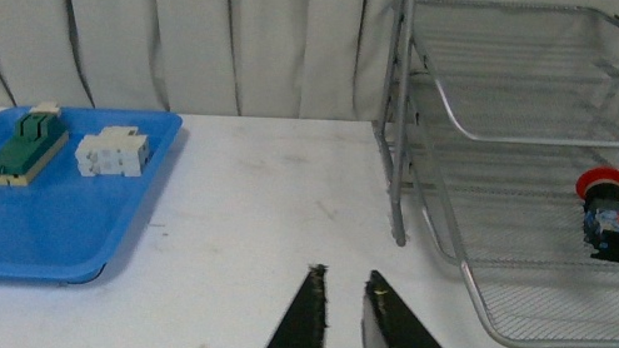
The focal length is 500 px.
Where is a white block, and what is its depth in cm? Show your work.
Pixel: (113, 152)
Edge pixels: (75, 152), (149, 152)
Size in the image = 149 - 75 = 74 px
Physical size: about 8.5 cm
Depth = focal length * physical size / size in the image = 500 * 8.5 / 74 = 57.4 cm
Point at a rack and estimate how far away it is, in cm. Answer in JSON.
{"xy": [399, 108], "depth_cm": 51.9}
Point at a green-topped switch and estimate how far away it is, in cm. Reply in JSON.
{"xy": [29, 144], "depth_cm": 60.9}
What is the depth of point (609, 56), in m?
0.66
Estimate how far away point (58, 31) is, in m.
0.68
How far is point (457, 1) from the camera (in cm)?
63.3
